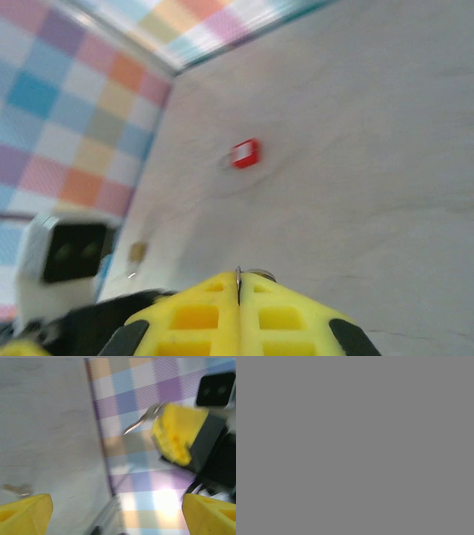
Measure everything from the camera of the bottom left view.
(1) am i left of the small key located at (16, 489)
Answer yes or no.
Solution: No
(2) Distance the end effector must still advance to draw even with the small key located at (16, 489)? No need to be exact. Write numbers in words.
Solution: Five inches
